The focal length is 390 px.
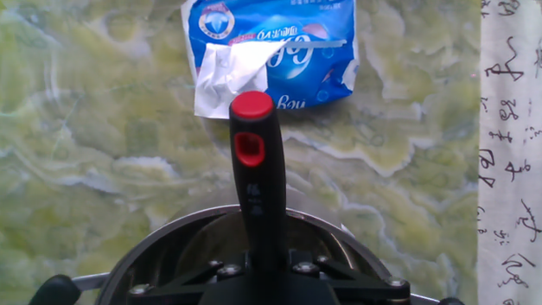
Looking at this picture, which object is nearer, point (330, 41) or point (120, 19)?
point (330, 41)

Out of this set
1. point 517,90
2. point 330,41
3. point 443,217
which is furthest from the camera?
point 443,217

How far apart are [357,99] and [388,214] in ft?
0.40

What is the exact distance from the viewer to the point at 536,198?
0.39 m

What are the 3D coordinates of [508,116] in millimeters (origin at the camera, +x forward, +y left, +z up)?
(366, -223, 34)

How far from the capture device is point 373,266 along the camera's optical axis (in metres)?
0.24

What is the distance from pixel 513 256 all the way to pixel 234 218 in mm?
289

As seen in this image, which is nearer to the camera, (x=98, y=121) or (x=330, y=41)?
(x=330, y=41)

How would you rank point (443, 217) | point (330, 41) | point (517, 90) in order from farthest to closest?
point (443, 217)
point (517, 90)
point (330, 41)

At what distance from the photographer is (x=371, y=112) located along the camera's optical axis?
14.99 inches

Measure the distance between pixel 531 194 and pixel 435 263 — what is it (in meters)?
0.12

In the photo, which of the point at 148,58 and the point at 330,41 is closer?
the point at 330,41

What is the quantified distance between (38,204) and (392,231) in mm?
360

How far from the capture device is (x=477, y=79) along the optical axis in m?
0.38

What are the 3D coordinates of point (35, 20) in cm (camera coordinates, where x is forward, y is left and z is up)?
(36.3, 21.8, 12.2)

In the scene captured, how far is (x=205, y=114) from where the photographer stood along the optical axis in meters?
0.35

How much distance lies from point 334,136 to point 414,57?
4.19 inches

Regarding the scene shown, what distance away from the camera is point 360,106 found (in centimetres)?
38.0

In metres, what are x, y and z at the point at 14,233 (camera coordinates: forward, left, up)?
(0.401, 0.261, -0.083)

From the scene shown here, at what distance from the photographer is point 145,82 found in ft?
1.23

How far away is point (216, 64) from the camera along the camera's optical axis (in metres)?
0.33

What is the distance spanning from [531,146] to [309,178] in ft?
0.72

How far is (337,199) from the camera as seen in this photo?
39.7 cm
